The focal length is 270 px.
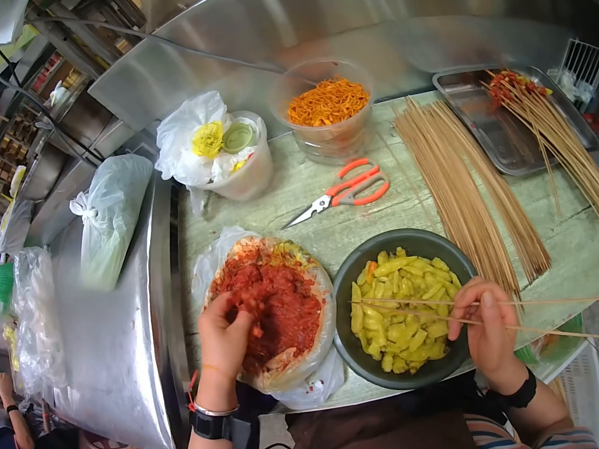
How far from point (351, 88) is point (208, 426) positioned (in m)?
0.553

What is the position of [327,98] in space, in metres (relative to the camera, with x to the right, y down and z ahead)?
(0.048, -0.220, 0.425)

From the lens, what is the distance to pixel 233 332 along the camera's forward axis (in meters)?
0.300

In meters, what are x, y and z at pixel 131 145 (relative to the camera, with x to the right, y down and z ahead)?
(-0.374, -0.186, 0.493)

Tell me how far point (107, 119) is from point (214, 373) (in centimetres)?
55.8

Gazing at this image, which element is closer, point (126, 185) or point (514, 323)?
point (514, 323)

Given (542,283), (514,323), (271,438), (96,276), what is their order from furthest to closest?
1. (271,438)
2. (96,276)
3. (542,283)
4. (514,323)

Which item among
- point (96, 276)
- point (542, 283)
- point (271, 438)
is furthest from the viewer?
point (271, 438)

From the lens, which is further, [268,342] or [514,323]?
[268,342]

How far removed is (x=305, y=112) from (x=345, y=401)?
1.540ft

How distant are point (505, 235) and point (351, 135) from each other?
1.020ft

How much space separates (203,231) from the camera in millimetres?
545

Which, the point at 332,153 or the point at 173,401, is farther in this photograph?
the point at 332,153

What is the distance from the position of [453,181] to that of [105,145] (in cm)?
67.9

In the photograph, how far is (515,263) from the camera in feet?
1.092

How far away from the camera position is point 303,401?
33.4 cm

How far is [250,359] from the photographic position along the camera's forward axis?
0.362 m

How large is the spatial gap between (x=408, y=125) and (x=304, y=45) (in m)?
0.280

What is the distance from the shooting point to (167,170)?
41.2 cm

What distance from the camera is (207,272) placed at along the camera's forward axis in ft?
1.484

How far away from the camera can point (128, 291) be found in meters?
0.398

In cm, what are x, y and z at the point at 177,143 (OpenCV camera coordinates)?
(-21.5, -14.9, 42.5)

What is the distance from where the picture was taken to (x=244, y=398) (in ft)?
1.120
